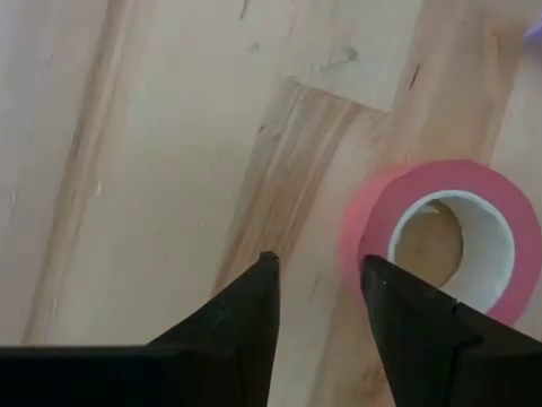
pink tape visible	1
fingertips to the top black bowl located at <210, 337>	Not in frame
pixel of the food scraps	Can't see any food scraps
